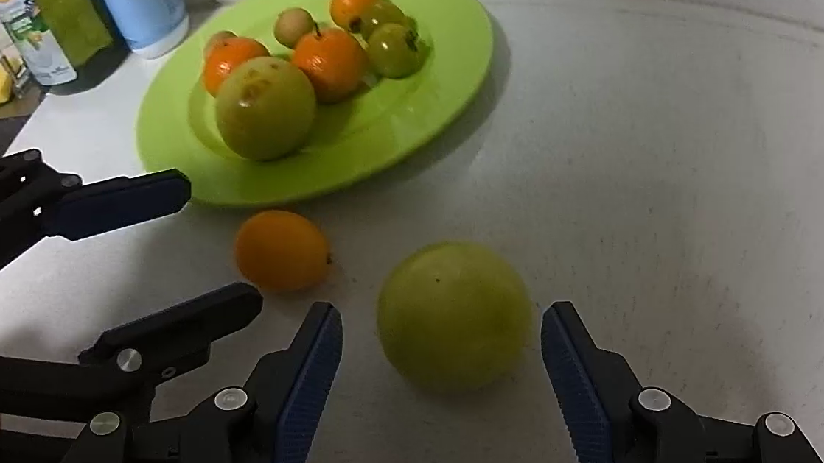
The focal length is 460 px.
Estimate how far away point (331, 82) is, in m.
0.22
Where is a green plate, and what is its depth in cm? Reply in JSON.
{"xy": [359, 136], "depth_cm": 21.2}
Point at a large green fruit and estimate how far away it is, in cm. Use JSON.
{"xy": [453, 308], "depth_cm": 12.4}
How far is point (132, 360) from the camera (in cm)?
9.2
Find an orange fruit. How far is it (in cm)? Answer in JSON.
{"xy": [281, 252], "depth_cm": 15.9}
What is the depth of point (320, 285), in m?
0.18
